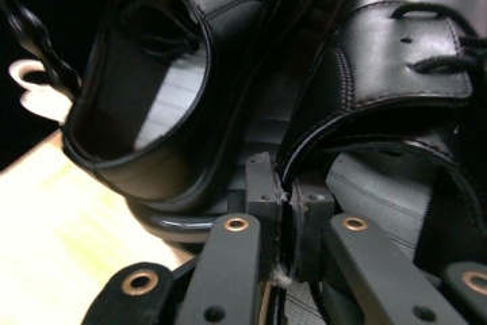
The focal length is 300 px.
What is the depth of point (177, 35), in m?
0.198
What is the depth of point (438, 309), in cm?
4.7
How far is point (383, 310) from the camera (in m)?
0.047
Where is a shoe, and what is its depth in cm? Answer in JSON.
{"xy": [173, 52], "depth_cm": 20.5}
